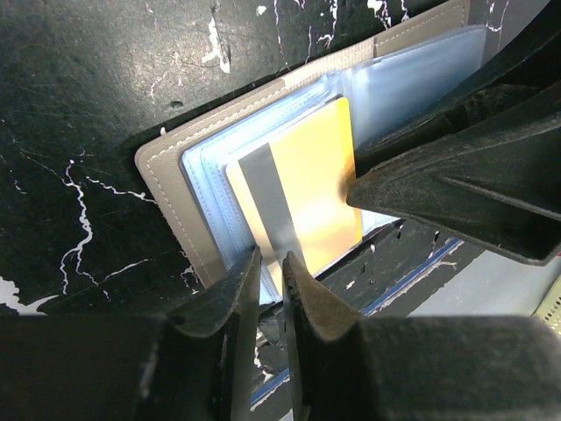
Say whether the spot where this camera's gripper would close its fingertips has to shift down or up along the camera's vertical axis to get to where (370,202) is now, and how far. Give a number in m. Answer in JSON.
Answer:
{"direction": "up", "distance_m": 0.023}

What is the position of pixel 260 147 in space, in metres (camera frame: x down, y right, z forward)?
(-0.023, -0.005, 0.124)

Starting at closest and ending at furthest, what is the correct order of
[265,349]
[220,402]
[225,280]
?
[220,402], [225,280], [265,349]

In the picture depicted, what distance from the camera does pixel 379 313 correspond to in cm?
26.8

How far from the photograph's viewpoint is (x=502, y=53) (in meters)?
0.131

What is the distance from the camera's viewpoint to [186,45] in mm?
102

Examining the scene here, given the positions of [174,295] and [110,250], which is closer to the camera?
[110,250]

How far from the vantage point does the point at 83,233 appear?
0.112 meters

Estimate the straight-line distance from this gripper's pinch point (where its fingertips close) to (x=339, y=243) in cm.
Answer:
4.1

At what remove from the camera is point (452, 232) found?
14.2cm

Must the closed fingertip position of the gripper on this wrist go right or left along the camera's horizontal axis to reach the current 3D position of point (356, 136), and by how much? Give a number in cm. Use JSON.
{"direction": "right", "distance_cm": 3.8}

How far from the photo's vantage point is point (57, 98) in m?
0.091

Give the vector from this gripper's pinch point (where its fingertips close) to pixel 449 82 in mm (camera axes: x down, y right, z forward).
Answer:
(-81, 85, 12)

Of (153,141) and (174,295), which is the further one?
(174,295)

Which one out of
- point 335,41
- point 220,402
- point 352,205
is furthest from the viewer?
point 352,205

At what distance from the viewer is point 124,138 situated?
10.5cm

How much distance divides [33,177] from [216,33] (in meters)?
0.068

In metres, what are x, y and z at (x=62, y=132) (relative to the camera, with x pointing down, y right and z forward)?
(-0.022, -0.059, 0.095)

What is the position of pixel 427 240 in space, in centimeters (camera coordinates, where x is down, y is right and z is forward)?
(2.2, 11.8, 26.4)

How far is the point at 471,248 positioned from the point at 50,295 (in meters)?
0.326

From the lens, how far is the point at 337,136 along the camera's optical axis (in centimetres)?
13.8

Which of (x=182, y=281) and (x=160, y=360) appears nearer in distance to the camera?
(x=160, y=360)

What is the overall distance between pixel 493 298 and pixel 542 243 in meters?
0.398

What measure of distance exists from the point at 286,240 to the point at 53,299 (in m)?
0.090

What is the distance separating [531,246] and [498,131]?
0.179ft

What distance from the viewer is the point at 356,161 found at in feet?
0.505
